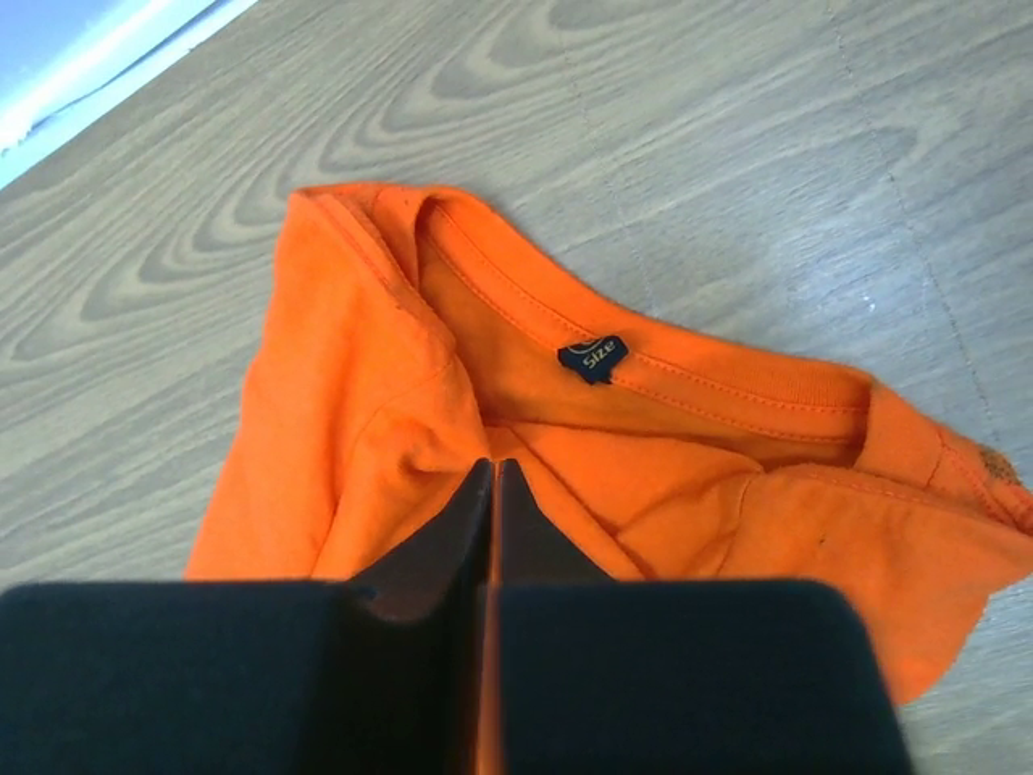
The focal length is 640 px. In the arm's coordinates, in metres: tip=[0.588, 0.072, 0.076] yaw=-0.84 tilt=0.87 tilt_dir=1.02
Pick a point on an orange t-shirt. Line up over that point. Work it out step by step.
Orange t-shirt: pixel (722, 460)
Spot straight below the gripper: (552, 446)
Gap right in the image ≈ 0.050 m
Gap up in the image ≈ -0.002 m
Image right, in the arm's axes = (cos(yaw), sin(yaw)) = (cos(-0.84), sin(-0.84)) = (0.667, -0.745)
Image up, in the arm's axes = (-sin(yaw), cos(yaw)) = (0.745, 0.667)
Move = gap right * image right + gap up * image up = 0.050 * (0.667, -0.745) + (-0.002) * (0.745, 0.667) = (0.032, -0.039) m
New position = tip + move = (0.588, 0.072) + (0.032, -0.039) = (0.620, 0.033) m
Distance to move = sqrt(0.032^2 + (-0.039)^2) = 0.050 m
Lined up to begin with (within 0.02 m)? 0.050 >= 0.02, so no
